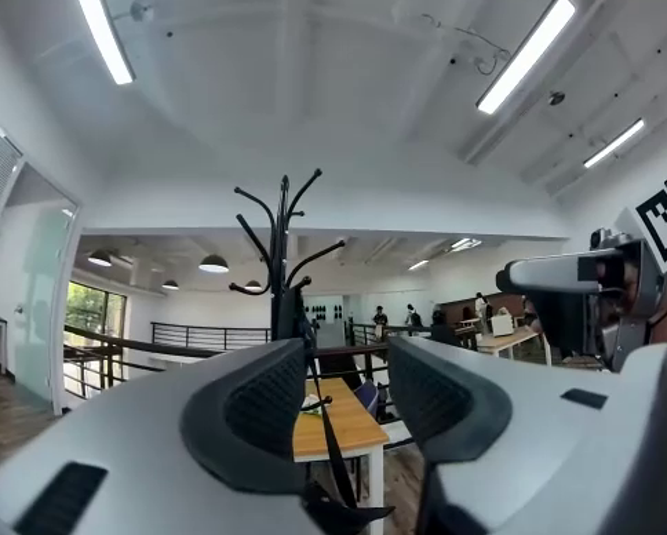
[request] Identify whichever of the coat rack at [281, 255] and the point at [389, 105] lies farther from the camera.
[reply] The point at [389, 105].
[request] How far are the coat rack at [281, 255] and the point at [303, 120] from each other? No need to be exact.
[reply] Roughly 9 feet.
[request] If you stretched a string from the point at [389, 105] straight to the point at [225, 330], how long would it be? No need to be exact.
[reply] Roughly 22 feet.
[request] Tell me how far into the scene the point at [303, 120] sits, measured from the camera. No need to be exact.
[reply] Roughly 8 feet.
